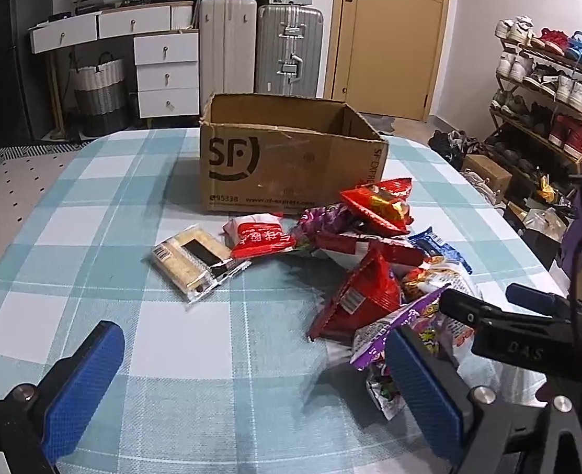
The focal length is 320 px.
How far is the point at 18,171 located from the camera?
4.767ft

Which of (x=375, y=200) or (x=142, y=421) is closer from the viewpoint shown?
(x=142, y=421)

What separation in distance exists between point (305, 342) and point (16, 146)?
2187 millimetres

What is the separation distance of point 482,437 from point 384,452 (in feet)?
0.64

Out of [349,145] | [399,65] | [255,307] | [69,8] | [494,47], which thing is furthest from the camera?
[399,65]

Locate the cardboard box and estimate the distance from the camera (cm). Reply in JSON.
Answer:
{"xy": [289, 162], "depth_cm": 38.8}

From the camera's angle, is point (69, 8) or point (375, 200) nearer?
point (375, 200)

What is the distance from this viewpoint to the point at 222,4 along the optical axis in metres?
1.52

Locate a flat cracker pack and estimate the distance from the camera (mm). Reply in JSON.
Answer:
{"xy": [192, 264], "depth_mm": 316}

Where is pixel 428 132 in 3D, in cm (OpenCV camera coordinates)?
(123.3, -91.3, 257.6)

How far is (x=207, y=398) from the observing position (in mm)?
223

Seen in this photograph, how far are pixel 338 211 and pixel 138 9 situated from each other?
6.016ft

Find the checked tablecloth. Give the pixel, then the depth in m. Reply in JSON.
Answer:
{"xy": [169, 198], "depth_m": 0.432}

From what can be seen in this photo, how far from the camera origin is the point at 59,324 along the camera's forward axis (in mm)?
245

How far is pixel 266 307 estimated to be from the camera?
304mm

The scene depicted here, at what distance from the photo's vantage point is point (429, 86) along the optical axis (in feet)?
8.43

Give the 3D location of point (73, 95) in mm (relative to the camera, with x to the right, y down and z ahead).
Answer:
(-1346, -914, 1562)

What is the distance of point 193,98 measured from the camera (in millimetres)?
1846

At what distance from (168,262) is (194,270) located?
3.2 centimetres

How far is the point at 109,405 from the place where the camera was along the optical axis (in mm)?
200
